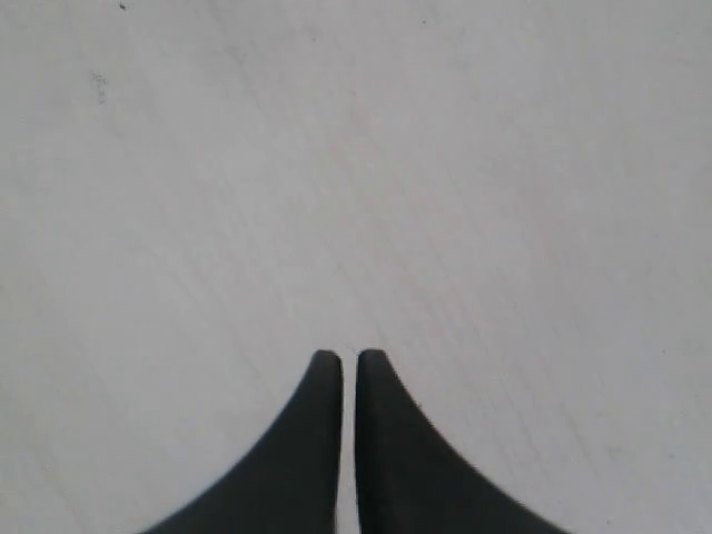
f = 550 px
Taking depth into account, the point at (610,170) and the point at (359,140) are 6.9 centimeters apart.
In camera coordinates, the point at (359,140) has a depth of 15.7 centimeters.
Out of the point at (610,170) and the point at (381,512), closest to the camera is the point at (381,512).
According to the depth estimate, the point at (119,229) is 16.8 centimeters from the camera.
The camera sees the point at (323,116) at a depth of 15.7 centimeters.
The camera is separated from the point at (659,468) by 16.0 centimeters.
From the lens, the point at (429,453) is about 7.8 centimeters away.
